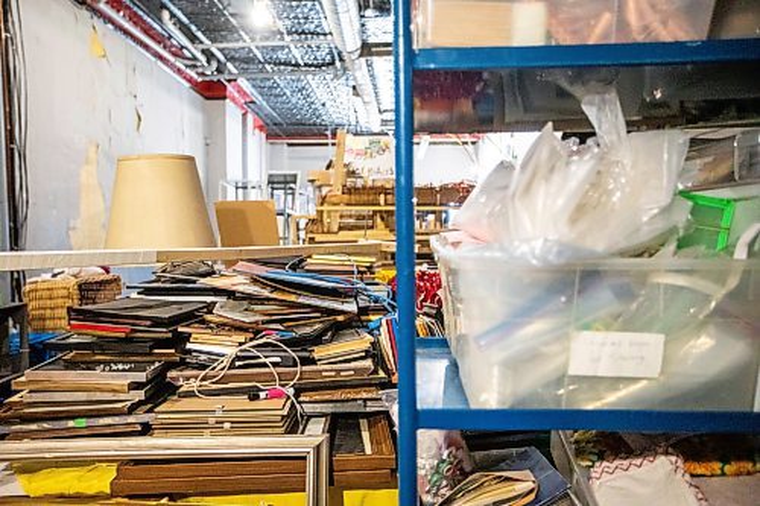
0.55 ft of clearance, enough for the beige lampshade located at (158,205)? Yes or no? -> no
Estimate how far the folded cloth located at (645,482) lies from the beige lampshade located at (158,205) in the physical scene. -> 5.0 ft
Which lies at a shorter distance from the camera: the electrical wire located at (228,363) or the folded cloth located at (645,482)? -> the folded cloth
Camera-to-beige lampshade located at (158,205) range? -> 7.5 ft
